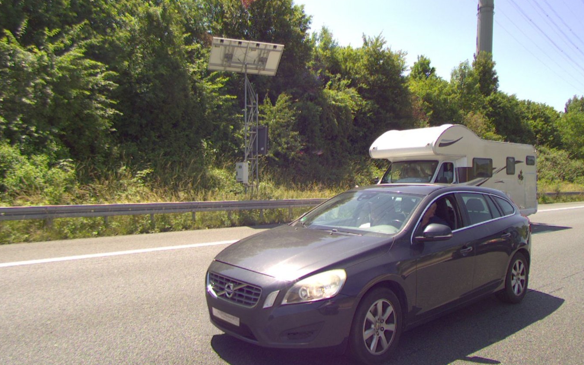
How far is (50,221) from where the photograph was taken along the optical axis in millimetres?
10873

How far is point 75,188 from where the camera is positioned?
12.0 m

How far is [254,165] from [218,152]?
1.78 metres

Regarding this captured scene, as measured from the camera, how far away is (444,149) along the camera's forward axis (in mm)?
11616

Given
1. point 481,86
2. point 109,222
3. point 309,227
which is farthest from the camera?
point 481,86

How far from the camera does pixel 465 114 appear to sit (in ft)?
133

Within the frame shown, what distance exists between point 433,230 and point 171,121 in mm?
17108

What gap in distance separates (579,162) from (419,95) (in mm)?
25781

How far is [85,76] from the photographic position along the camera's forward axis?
17.3 metres

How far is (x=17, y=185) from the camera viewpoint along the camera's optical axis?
38.5ft

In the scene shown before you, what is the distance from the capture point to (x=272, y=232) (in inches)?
172

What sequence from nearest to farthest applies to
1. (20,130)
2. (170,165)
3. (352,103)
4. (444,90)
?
(20,130), (170,165), (352,103), (444,90)

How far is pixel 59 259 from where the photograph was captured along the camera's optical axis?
25.8 feet

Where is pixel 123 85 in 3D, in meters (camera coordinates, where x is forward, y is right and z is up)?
(17.47, -6.84, 3.79)

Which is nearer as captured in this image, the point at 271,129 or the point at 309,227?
the point at 309,227

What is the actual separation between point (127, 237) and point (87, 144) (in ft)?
20.7

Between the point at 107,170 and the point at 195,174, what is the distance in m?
3.36

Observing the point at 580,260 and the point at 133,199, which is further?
the point at 133,199

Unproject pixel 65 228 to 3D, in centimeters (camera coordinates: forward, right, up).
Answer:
(1085, -570, -112)

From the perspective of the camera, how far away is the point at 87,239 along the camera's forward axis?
10.5 metres

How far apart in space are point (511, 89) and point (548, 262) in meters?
52.0

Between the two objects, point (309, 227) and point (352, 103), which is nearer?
point (309, 227)

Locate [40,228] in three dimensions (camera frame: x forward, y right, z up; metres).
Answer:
(10.85, -6.34, -1.12)
